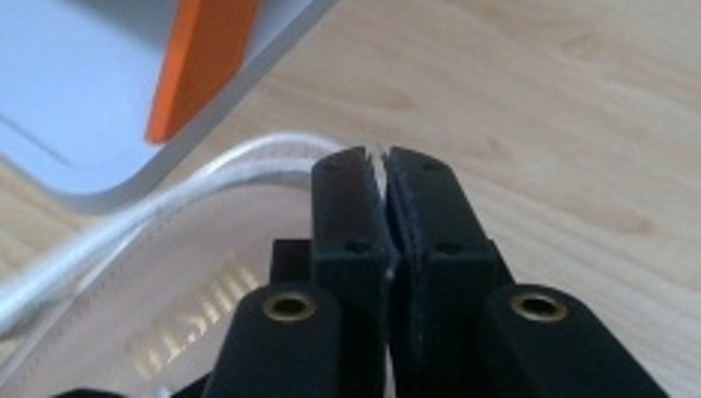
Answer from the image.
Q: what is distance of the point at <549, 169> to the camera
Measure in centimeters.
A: About 21.1 cm.
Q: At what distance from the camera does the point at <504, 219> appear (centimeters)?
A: About 20.2 cm.
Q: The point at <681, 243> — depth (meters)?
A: About 0.198 m.
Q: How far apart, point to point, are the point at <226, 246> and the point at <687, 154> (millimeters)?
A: About 150 mm.
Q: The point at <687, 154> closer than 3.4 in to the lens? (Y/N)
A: N.
